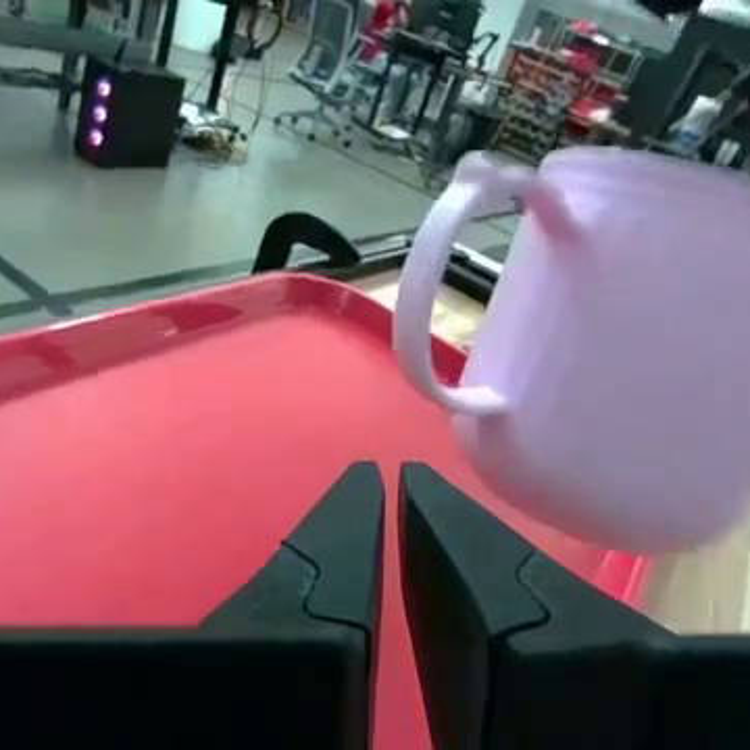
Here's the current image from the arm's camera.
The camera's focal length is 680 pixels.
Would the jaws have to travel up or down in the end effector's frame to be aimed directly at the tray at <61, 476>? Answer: Shift down.
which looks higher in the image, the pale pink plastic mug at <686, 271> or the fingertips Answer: In the image, the pale pink plastic mug at <686, 271> appears higher than the fingertips.
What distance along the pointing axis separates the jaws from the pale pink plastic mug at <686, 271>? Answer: I'd say 0.053 m.
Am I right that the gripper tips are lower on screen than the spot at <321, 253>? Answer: Yes.
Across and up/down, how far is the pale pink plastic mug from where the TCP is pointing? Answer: You'd go 0.068 m right and 0.027 m up.
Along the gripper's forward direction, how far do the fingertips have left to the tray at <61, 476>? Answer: 0.202 m from the fingertips.
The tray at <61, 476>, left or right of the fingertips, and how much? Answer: Around 0.148 m left.
